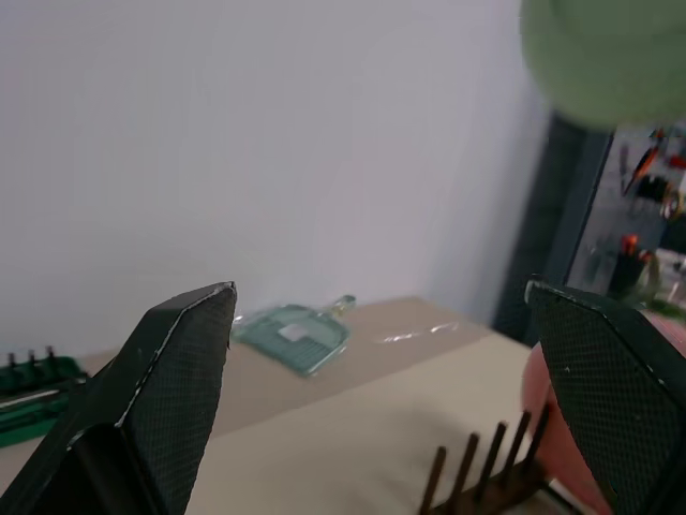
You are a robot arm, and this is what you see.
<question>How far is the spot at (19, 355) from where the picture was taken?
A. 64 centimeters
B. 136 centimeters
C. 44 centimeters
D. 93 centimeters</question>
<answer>C</answer>
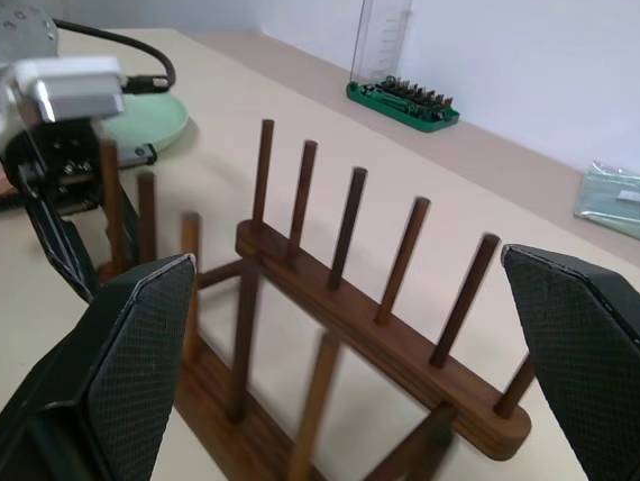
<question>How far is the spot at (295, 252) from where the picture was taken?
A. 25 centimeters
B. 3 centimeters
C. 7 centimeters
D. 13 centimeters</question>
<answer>A</answer>
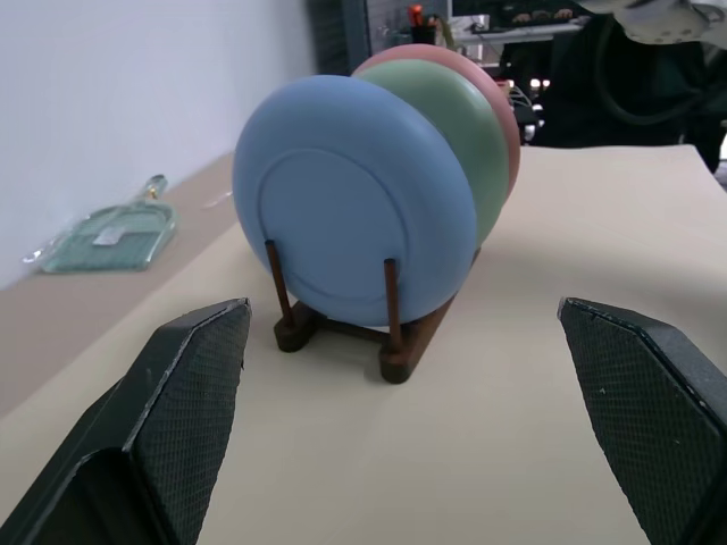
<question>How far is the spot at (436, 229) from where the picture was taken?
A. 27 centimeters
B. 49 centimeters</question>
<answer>A</answer>
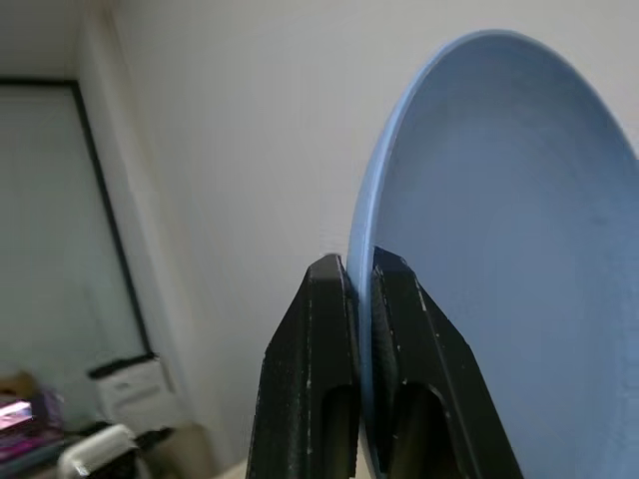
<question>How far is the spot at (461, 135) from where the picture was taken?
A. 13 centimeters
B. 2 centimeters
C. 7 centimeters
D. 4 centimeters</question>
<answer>A</answer>
